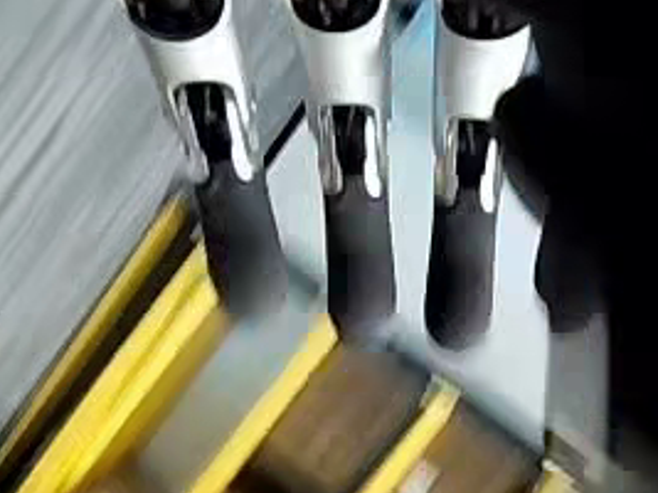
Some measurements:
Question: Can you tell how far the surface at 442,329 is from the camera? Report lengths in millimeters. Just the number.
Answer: 182

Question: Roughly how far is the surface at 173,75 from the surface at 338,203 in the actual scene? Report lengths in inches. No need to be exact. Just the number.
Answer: 2

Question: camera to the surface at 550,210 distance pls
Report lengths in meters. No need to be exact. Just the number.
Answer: 0.08

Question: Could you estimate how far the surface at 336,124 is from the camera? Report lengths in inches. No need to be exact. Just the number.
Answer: 6

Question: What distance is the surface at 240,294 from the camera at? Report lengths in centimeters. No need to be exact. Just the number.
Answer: 16

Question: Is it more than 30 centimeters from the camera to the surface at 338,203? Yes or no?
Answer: no

